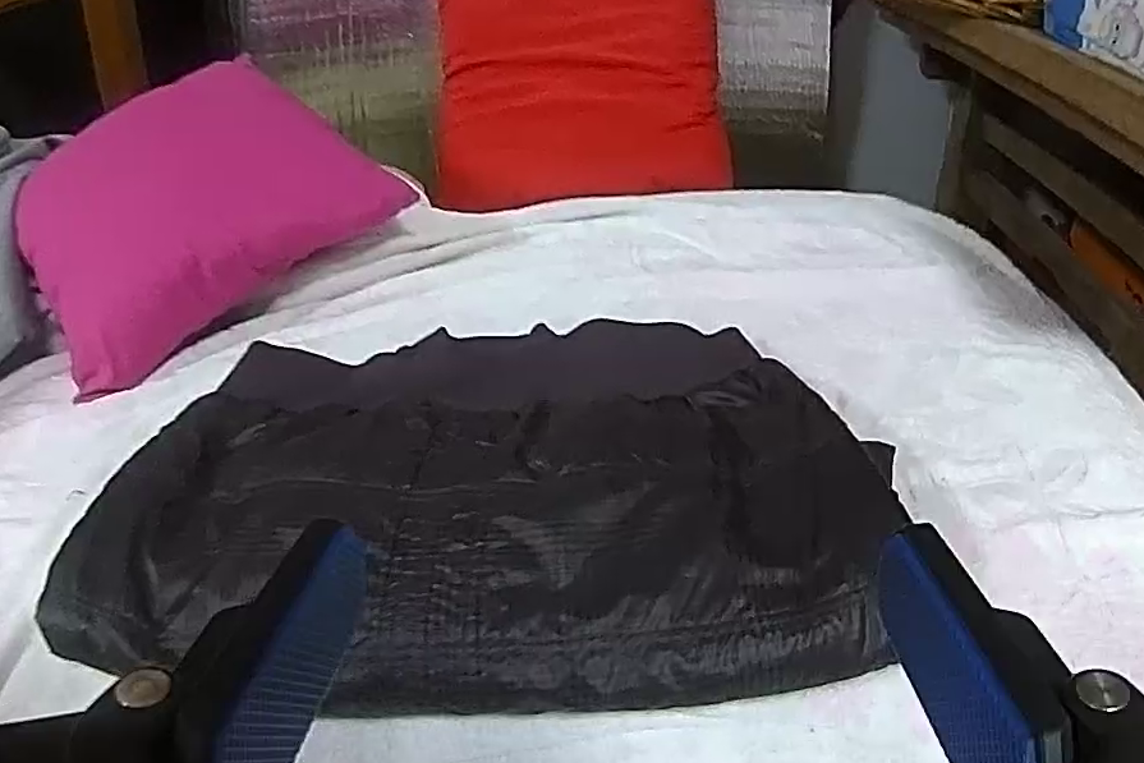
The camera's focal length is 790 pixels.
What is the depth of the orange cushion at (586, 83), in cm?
113.3
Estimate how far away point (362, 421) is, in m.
0.502
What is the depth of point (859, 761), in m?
0.338
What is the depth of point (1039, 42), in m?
0.661
